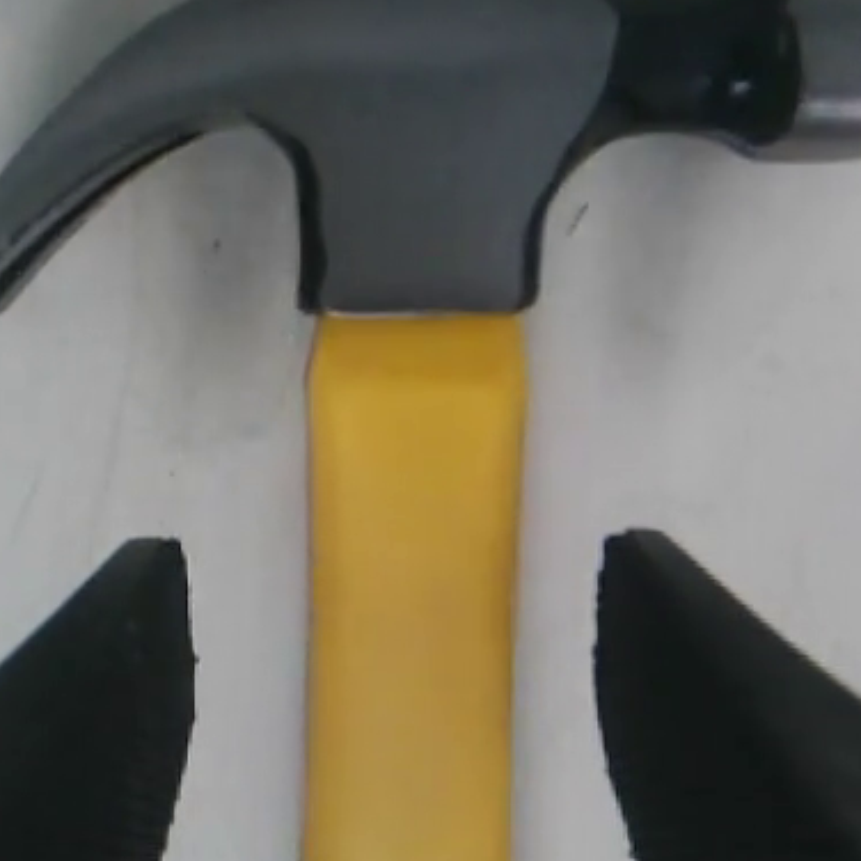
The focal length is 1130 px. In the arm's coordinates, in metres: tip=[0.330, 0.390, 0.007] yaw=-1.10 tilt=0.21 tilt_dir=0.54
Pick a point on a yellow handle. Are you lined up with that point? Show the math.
Yellow handle: at (415, 488)
Spot straight below the gripper: (396, 603)
Error right in the image ≈ 0.002 m
Error up in the image ≈ 0.013 m
Image right, in the arm's axes = (cos(yaw), sin(yaw)) = (cos(-1.10), sin(-1.10)) = (0.454, -0.891)
Image up, in the arm's axes = (-sin(yaw), cos(yaw)) = (0.891, 0.454)
Move = error right * image right + error up * image up = 0.002 * (0.454, -0.891) + 0.013 * (0.891, 0.454) = (0.012, 0.004) m
New position = tip + move = (0.330, 0.390) + (0.012, 0.004) = (0.342, 0.394) m
Length of the move = sqrt(0.012^2 + 0.004^2) = 0.013 m
Lined up (within 0.02 m)? 0.013 < 0.02, so yes
